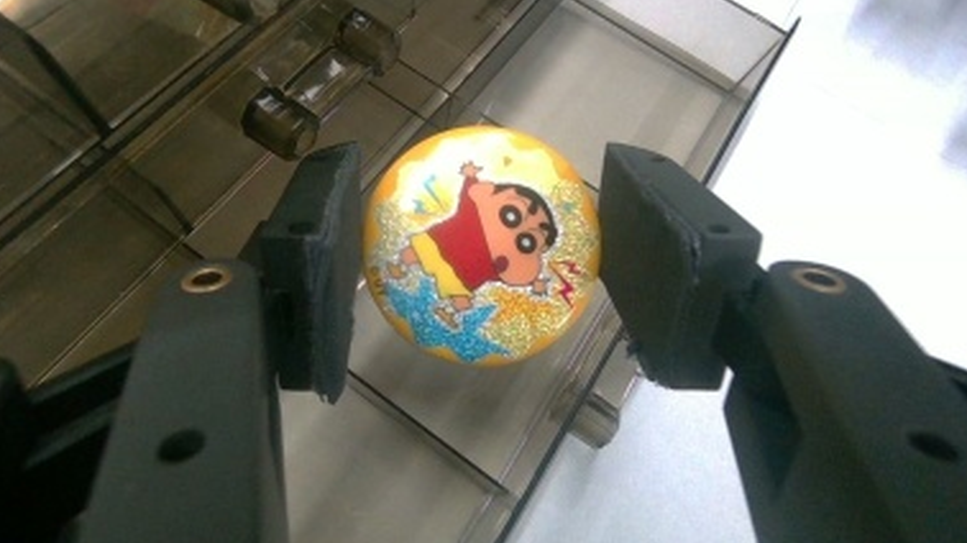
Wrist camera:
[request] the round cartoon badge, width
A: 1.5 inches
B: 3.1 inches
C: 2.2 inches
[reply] A
